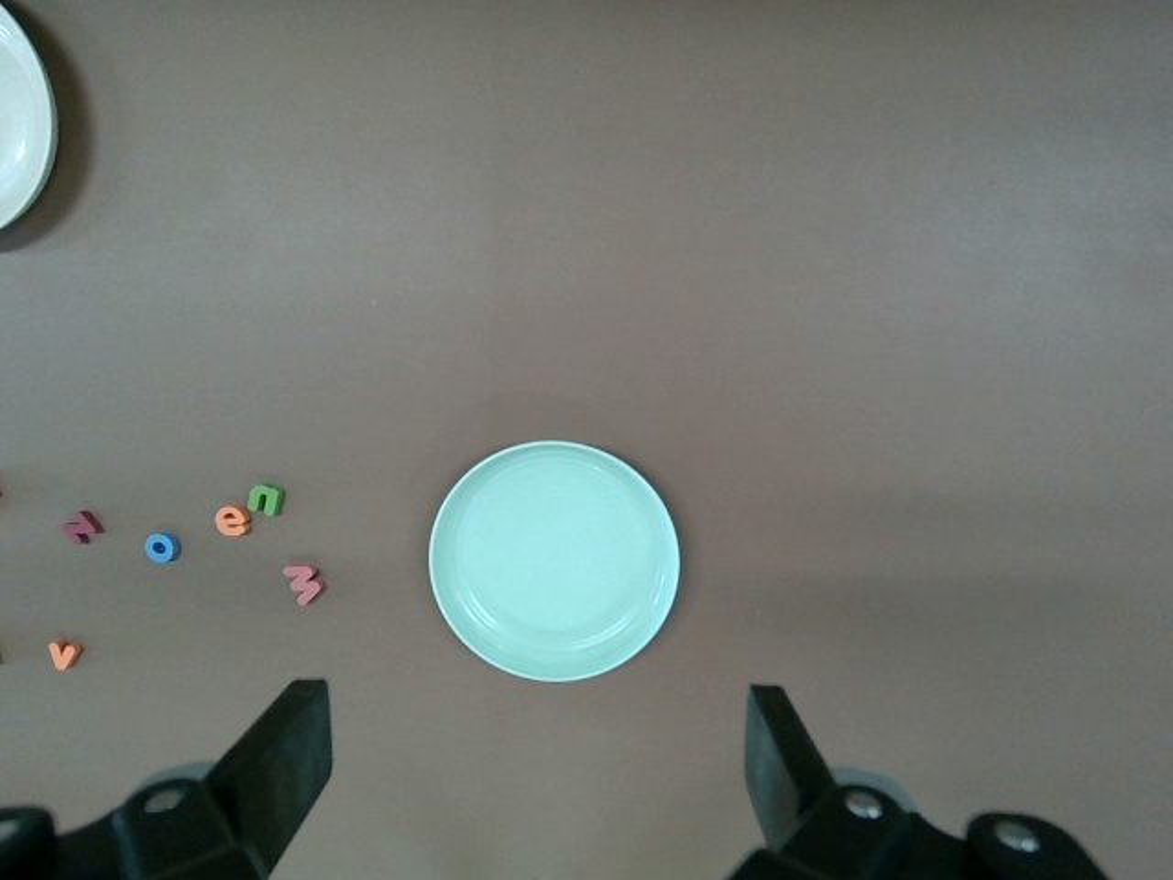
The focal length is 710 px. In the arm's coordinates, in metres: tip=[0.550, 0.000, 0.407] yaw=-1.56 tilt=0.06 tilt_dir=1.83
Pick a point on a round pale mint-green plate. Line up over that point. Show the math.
Round pale mint-green plate: at (556, 549)
Where the gripper would land: (600, 455)
Gap right in the picture ≈ -0.038 m
Gap up in the picture ≈ -0.080 m
Picture right, in the arm's axes = (cos(yaw), sin(yaw)) = (cos(-1.56), sin(-1.56)) = (0.011, -1.000)
Picture up, in the arm's axes = (-sin(yaw), cos(yaw)) = (1.000, 0.011)
Move = gap right * picture right + gap up * picture up = -0.038 * (0.011, -1.000) + (-0.080) * (1.000, 0.011) = (-0.080, 0.037) m
Goal = tip + move = (0.550, 0.000) + (-0.080, 0.037) = (0.470, 0.037) m
Distance to move = sqrt((-0.080)^2 + 0.037^2) = 0.088 m
Lined up before moving (within 0.02 m)? 0.088 >= 0.02, so no
